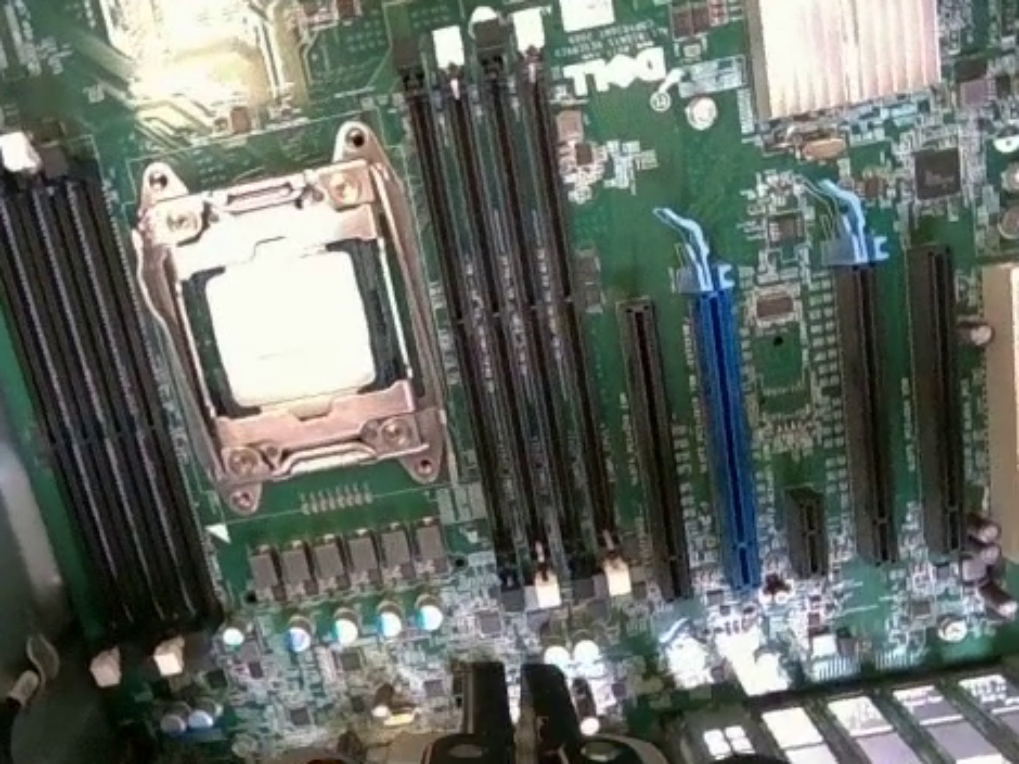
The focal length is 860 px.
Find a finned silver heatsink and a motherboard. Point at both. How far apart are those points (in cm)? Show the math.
Finned silver heatsink: pixel (844, 1), depth ≈ 21.3 cm
Motherboard: pixel (612, 304), depth ≈ 24.1 cm
Difference across the image ≈ 8.9 cm
Depth difference = 24.1 − 21.3 = 2.8 cm
Total distance = √(difference across the image² + depth difference²) = √(8.9² + 2.8²) = 9.3 cm
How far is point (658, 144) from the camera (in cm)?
23.0
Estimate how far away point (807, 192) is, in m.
0.232
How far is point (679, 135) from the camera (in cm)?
22.9
